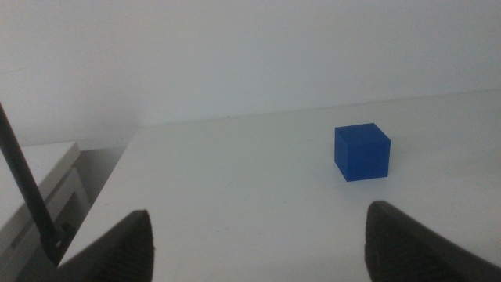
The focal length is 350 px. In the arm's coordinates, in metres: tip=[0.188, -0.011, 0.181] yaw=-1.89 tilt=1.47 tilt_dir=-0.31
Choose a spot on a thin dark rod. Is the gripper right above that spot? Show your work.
Thin dark rod: at (11, 149)
Where the gripper would land: below the image
Gap right in the image ≈ -0.290 m
Gap up in the image ≈ 0.271 m
Image right, in the arm's axes = (cos(yaw), sin(yaw)) = (cos(-1.89), sin(-1.89)) = (-0.314, -0.949)
Image up, in the arm's axes = (-sin(yaw), cos(yaw)) = (0.949, -0.314)
Move = gap right * image right + gap up * image up = -0.290 * (-0.314, -0.949) + 0.271 * (0.949, -0.314) = (0.348, 0.190) m
Goal = tip + move = (0.188, -0.011) + (0.348, 0.190) = (0.536, 0.179) m
Distance to move = sqrt(0.348^2 + 0.190^2) = 0.396 m
Lined up (within 0.02 m)? 0.396 >= 0.02, so no
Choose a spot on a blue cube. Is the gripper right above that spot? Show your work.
Blue cube: at (362, 142)
Where the gripper would land: below the image
Gap right in the image ≈ 0.119 m
Gap up in the image ≈ 0.281 m
Image right, in the arm's axes = (cos(yaw), sin(yaw)) = (cos(-1.89), sin(-1.89)) = (-0.314, -0.949)
Image up, in the arm's axes = (-sin(yaw), cos(yaw)) = (0.949, -0.314)
Move = gap right * image right + gap up * image up = 0.119 * (-0.314, -0.949) + 0.281 * (0.949, -0.314) = (0.229, -0.201) m
Goal = tip + move = (0.188, -0.011) + (0.229, -0.201) = (0.417, -0.212) m
Distance to move = sqrt(0.229^2 + (-0.201)^2) = 0.305 m
Lined up (within 0.02 m)? 0.305 >= 0.02, so no
